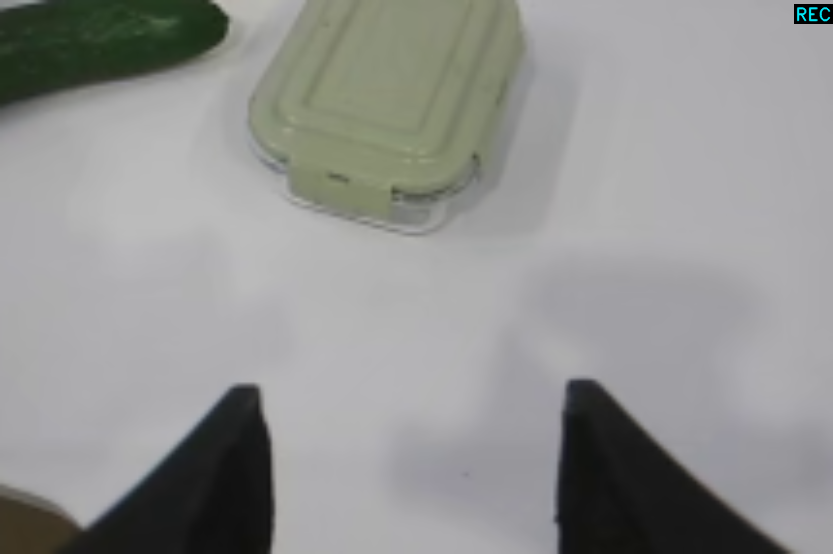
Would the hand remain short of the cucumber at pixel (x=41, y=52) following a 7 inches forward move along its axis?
yes
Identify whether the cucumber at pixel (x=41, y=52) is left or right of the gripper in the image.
left
